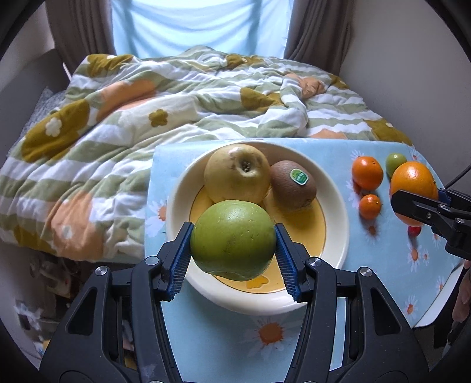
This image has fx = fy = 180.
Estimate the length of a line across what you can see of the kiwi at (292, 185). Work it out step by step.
True span ≈ 5.9 cm
Edge pixels: (286, 160), (299, 209)
Apparent span = √((299 − 286)² + (209 − 160)²) = 51 px
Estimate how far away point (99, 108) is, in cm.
48.8
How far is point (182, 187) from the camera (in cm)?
18.8
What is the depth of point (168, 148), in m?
0.264
